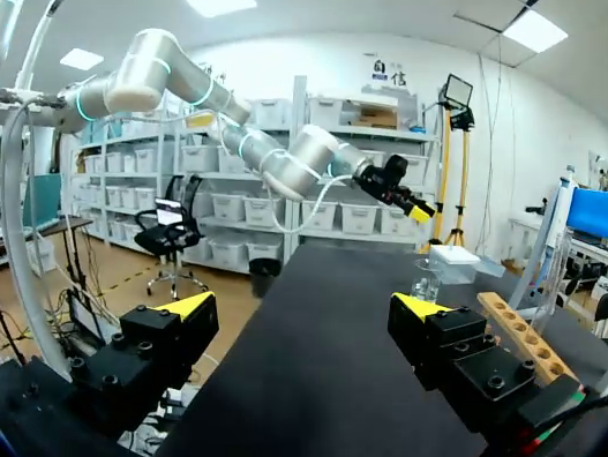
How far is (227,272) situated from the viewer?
7.588 feet

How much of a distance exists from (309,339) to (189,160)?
2098mm

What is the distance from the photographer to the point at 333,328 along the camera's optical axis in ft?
1.212

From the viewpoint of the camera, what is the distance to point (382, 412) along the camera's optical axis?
20.0 centimetres

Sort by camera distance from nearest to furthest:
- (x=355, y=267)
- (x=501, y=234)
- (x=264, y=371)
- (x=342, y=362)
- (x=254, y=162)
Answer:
(x=264, y=371), (x=342, y=362), (x=254, y=162), (x=355, y=267), (x=501, y=234)

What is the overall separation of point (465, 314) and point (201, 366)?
139.3 cm

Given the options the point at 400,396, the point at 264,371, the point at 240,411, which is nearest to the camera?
the point at 240,411

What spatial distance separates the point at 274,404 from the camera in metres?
0.215

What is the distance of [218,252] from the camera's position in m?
2.104

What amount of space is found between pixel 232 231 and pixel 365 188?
2.070 meters

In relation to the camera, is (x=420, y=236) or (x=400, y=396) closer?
(x=400, y=396)

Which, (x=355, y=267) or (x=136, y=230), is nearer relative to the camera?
(x=355, y=267)

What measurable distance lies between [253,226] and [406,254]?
1.473 m

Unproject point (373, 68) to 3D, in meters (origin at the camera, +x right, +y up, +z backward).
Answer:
(0.717, 1.627, -2.039)

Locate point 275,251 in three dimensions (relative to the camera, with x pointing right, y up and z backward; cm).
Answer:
(-25.0, -19.6, -210.6)

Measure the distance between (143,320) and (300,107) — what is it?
6.461 feet

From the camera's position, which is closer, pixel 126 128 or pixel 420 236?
pixel 420 236

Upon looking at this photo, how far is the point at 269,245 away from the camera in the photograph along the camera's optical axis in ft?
7.010

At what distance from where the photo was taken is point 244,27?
1.942m

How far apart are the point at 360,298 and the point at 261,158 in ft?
1.287

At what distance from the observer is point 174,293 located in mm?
1640

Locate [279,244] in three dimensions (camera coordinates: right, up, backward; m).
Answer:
(-0.214, -0.138, -2.153)

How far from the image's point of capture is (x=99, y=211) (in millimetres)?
2594
